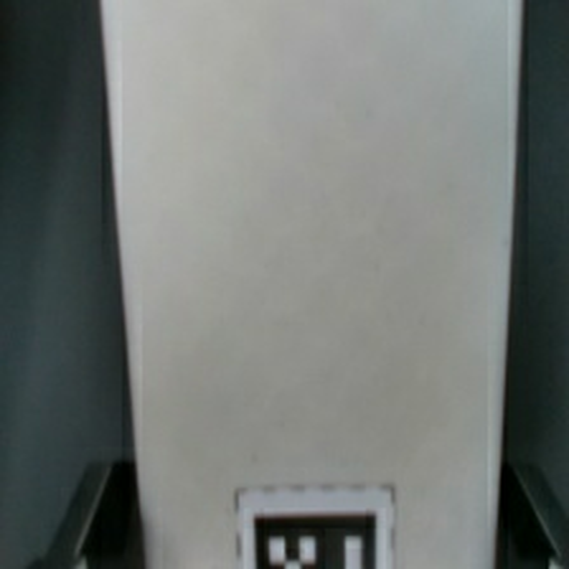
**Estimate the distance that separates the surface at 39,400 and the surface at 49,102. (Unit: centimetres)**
4.2 centimetres.

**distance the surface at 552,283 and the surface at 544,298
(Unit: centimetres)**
0.3 centimetres.

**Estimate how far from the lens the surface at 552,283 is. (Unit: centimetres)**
9.6 centimetres.

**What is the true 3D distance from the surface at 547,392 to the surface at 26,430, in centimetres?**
13.2 centimetres.

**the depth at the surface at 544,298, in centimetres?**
9.7 centimetres.

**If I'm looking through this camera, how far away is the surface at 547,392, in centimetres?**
9.9 centimetres.

